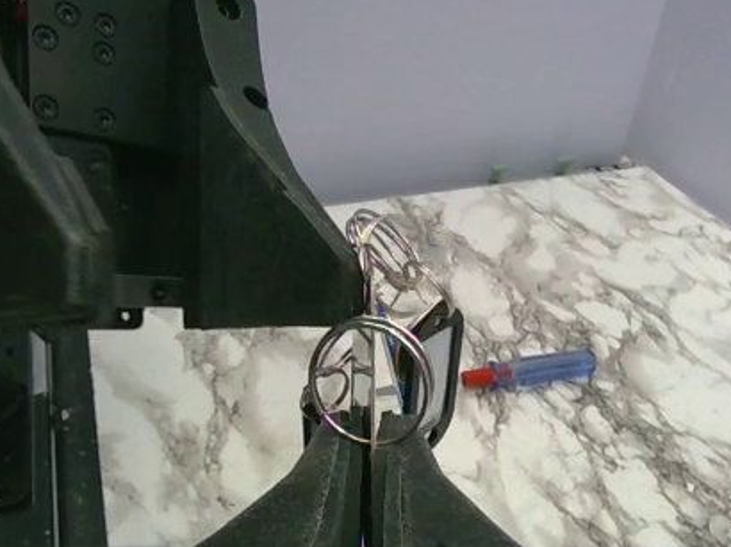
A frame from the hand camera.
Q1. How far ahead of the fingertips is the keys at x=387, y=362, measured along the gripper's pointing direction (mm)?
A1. 12

